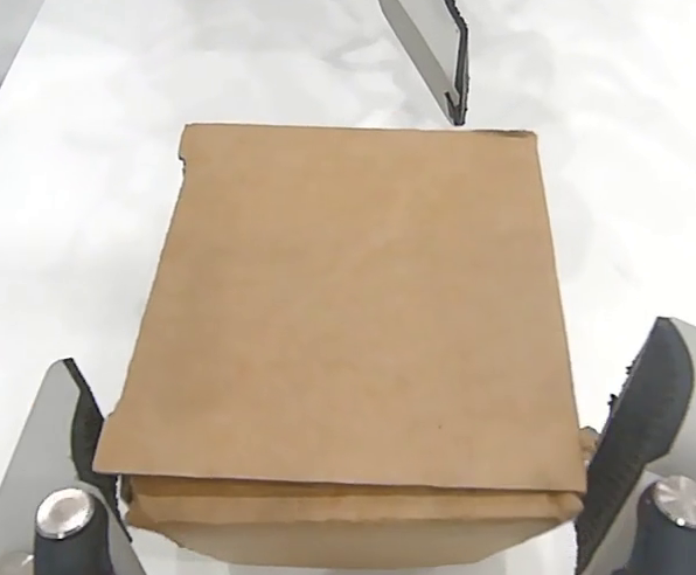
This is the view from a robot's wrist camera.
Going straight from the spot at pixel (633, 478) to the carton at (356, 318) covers 5 centimetres.
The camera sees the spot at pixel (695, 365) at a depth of 9 centimetres.
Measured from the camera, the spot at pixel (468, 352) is 10 centimetres away.
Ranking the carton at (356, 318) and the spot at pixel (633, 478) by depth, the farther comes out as the carton at (356, 318).
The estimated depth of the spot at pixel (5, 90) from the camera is 27 centimetres.
